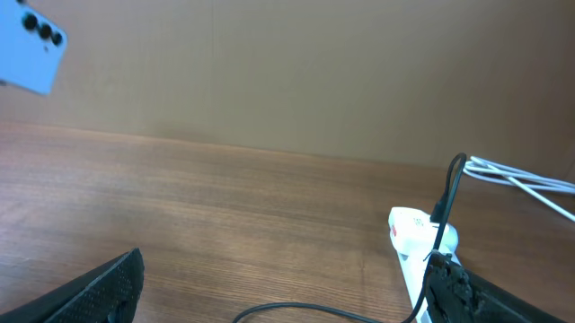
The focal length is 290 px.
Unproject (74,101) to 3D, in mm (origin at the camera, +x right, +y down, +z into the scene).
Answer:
(-478, -134, 655)

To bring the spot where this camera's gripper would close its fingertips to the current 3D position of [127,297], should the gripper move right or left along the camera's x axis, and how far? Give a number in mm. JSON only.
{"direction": "left", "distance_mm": 46}

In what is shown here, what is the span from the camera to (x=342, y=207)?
459 mm

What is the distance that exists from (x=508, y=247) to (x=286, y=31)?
19.49 inches

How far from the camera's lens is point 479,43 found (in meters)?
0.512

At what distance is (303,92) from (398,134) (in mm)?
214

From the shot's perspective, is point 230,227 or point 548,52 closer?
point 230,227

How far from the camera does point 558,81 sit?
1.714 feet

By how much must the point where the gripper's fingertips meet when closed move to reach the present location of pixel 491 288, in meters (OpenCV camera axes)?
(0.050, -0.004, -0.026)

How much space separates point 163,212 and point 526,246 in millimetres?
514

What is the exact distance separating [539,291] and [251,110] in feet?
1.731

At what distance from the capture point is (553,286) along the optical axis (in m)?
0.342

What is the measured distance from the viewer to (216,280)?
12.45 inches

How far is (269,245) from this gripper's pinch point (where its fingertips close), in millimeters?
287

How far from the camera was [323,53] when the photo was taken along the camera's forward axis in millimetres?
550

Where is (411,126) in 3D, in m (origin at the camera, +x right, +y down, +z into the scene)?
(0.259, -0.069, 0.591)

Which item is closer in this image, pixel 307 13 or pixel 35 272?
pixel 35 272

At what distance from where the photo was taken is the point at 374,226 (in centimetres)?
42.2

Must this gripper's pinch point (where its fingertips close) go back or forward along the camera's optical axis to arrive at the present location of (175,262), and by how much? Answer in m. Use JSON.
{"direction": "forward", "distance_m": 0.240}

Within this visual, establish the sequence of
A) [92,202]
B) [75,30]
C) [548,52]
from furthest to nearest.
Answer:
[75,30] → [548,52] → [92,202]

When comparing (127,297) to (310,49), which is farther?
(310,49)

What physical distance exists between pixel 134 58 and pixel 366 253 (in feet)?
1.887

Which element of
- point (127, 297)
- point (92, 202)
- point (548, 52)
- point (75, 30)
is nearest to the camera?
point (127, 297)

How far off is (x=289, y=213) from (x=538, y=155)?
1.759ft

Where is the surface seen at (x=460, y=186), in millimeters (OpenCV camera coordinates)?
(336, 49, 552)

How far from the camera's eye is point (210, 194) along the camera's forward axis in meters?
0.469

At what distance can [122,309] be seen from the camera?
3.30 inches
